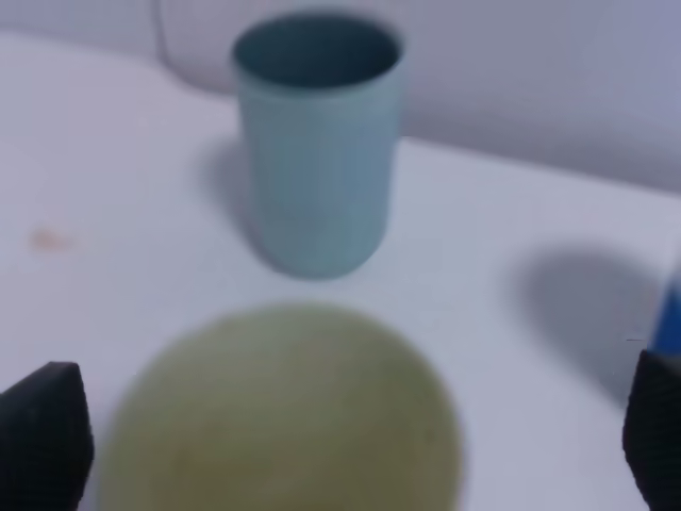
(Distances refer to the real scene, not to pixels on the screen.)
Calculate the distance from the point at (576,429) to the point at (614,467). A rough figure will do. about 2 cm
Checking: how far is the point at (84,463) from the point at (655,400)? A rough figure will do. about 10 cm
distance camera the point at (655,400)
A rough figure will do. about 11 cm
